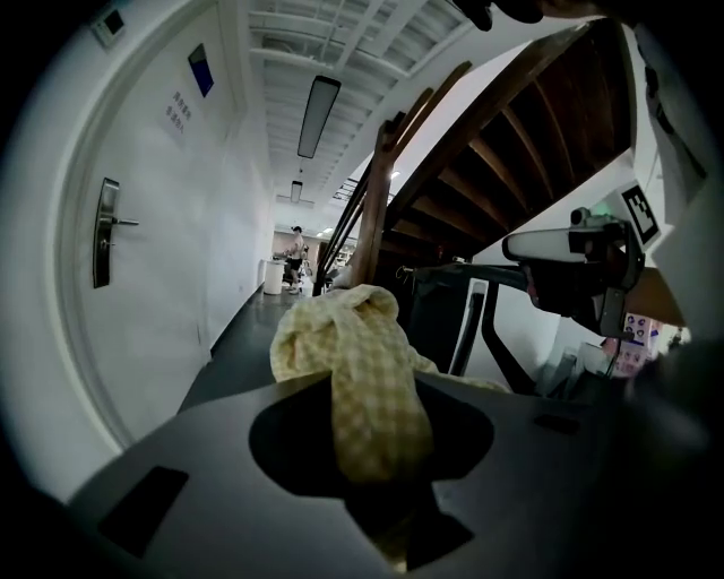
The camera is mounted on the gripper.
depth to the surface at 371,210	1.28 m
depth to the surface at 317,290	3.07 m
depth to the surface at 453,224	1.32 m
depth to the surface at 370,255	1.35 m
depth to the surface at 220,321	1.36 m
